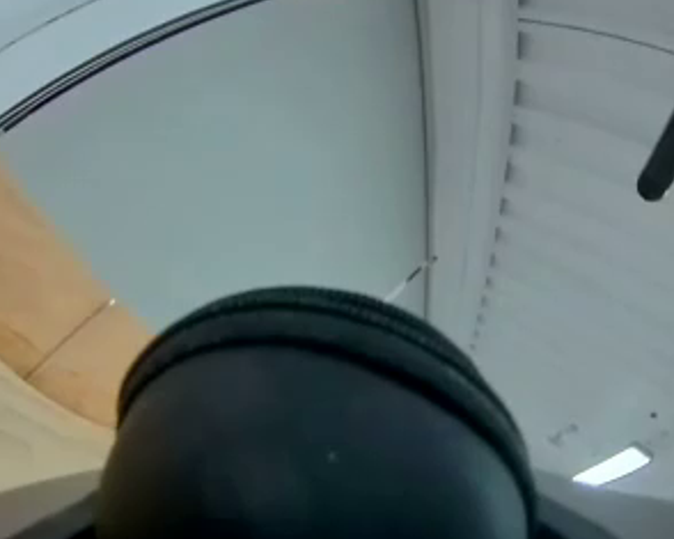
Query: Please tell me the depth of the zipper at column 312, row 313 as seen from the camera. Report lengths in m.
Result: about 0.096 m
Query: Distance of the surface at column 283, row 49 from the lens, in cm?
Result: about 94.7 cm
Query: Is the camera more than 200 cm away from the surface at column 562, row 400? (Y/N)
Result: Y
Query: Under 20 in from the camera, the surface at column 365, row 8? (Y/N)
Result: N
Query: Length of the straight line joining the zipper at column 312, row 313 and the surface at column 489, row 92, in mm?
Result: about 1797 mm
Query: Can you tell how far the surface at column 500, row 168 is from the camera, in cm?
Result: about 190.3 cm
